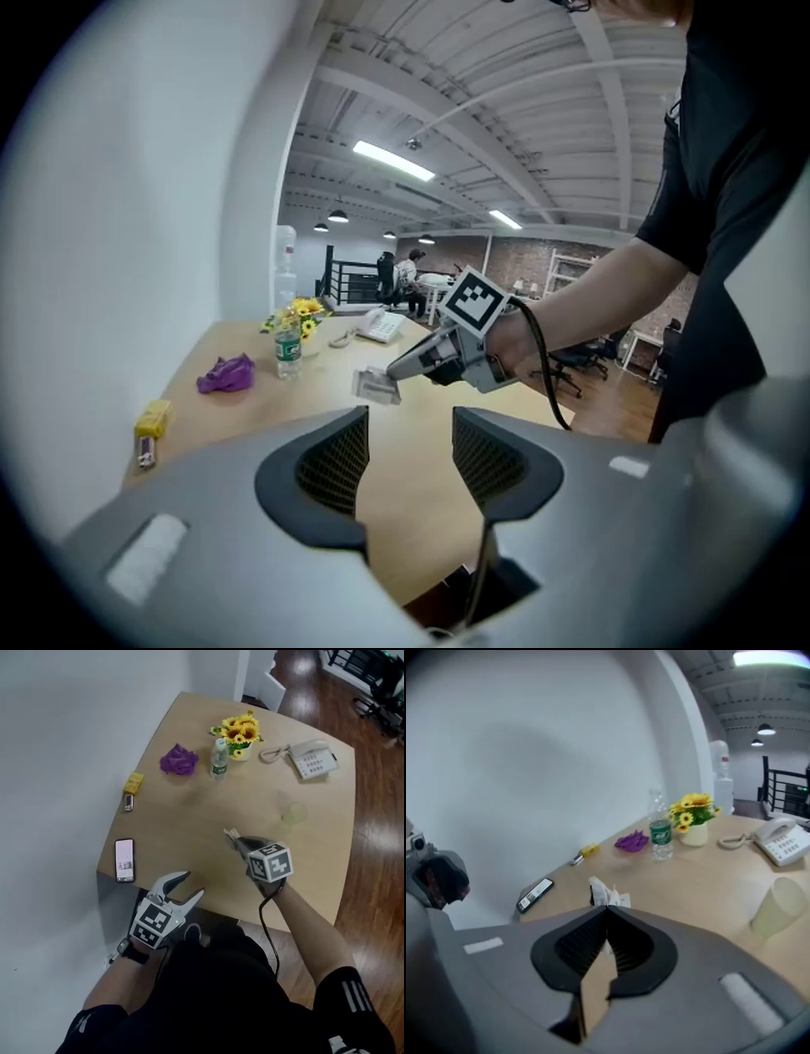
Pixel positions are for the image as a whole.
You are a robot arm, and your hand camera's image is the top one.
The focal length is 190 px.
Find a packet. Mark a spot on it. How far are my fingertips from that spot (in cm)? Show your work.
Where the fingertips would meet: pixel (419, 407), depth ≈ 11.0 cm
Packet: pixel (377, 386), depth ≈ 26.1 cm
Forward = object depth - fingertip depth = 26.1 - 11.0 = 15.1 cm
Right of the fingertips ≈ -4.9 cm
Down from the fingertips ≈ 4.1 cm
Distance = √(forward² + right² + down²) = √(15.1² + (-4.9)² + 4.1²) = 16.4 cm
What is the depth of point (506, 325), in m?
0.224
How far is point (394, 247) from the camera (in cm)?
556.4
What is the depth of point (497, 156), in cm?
198.8
